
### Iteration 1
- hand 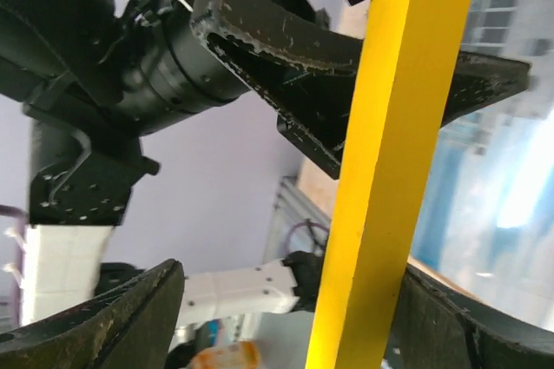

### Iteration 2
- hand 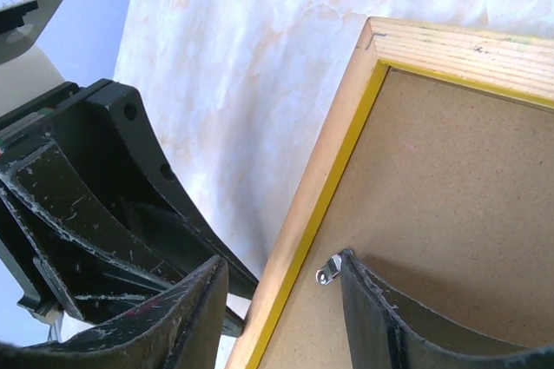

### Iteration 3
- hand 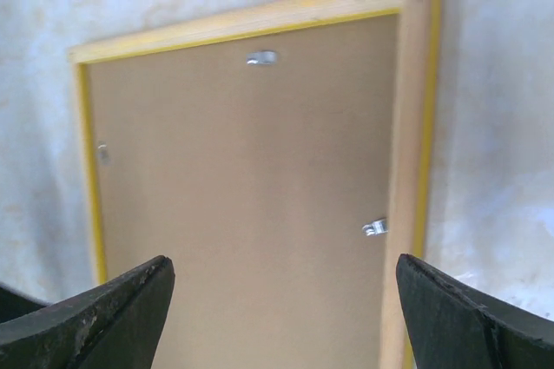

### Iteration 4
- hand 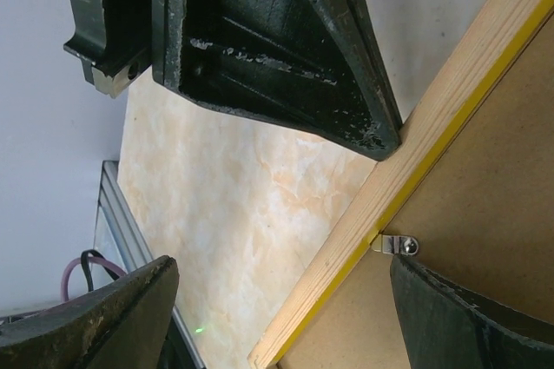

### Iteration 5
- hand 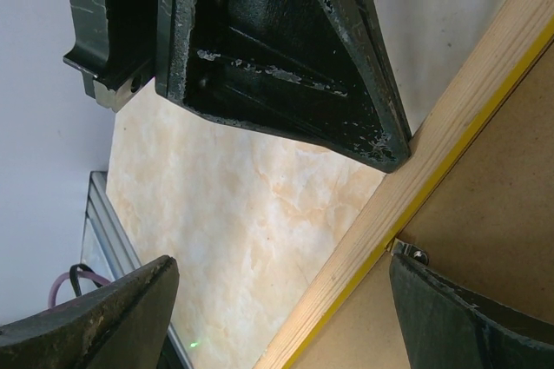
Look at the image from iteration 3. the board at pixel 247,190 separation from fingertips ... 5.6 inches.
